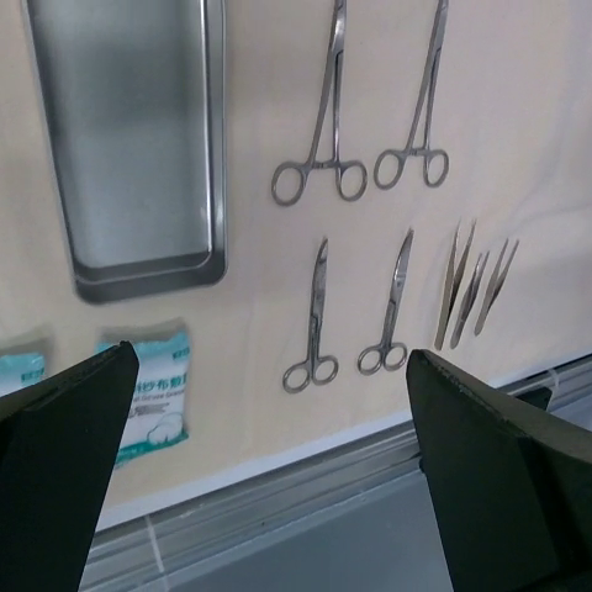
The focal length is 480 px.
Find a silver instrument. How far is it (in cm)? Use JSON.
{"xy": [333, 73], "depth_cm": 30.0}
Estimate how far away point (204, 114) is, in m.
0.274
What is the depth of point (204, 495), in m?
0.417
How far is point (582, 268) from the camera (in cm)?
53.7
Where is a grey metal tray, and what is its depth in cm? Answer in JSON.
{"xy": [131, 70], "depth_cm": 24.8}
